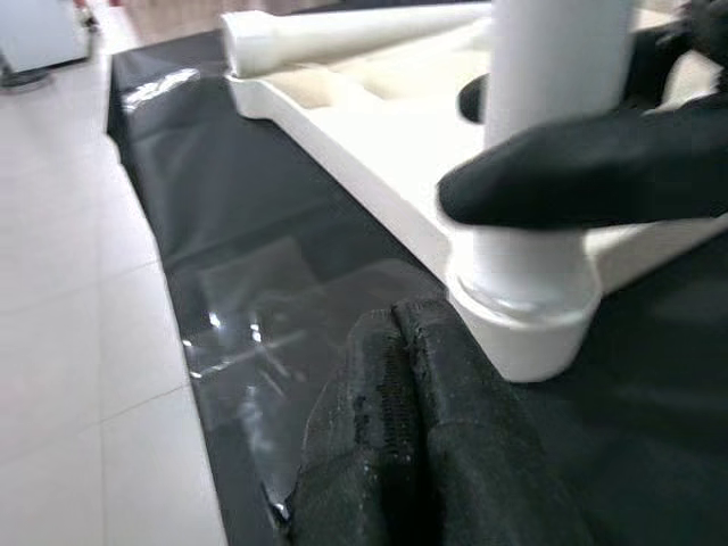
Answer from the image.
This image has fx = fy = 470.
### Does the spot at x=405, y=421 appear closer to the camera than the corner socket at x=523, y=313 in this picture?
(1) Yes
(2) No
1

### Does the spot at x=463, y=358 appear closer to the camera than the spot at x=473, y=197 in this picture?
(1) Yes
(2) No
1

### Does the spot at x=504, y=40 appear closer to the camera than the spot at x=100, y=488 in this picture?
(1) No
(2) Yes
2

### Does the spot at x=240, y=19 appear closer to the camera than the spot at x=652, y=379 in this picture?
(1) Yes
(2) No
2

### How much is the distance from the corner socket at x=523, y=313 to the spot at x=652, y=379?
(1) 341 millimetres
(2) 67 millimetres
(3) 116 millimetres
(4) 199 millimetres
2

